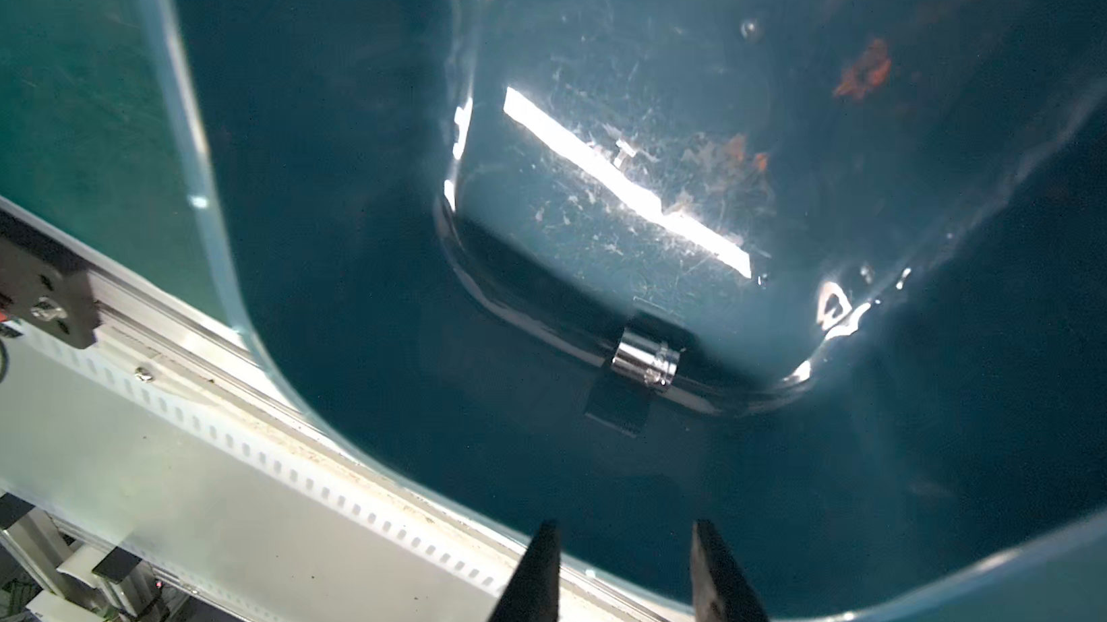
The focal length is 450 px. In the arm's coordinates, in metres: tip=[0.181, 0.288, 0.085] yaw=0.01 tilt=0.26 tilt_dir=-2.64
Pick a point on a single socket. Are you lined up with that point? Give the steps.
Single socket: pixel (644, 364)
Where the gripper would land: (661, 357)
Offset right in the picture ≈ -0.005 m
Offset up in the picture ≈ -0.003 m
Picture right, in the arm's axes = (cos(yaw), sin(yaw)) = (cos(0.01), sin(0.01)) = (1.000, 0.010)
Picture up, in the arm's axes = (-sin(yaw), cos(yaw)) = (-0.010, 1.000)
Move = offset right × picture right + offset up × picture up = -0.005 × (1.000, 0.010) + (-0.003) × (-0.010, 1.000) = (-0.005, -0.003) m
New position = tip + move = (0.181, 0.288) + (-0.005, -0.003) = (0.176, 0.285) m
Distance to move = √((-0.005)² + (-0.003)²) = 0.006 m
Lined up (within 0.02 m)? 0.006 < 0.02, so yes
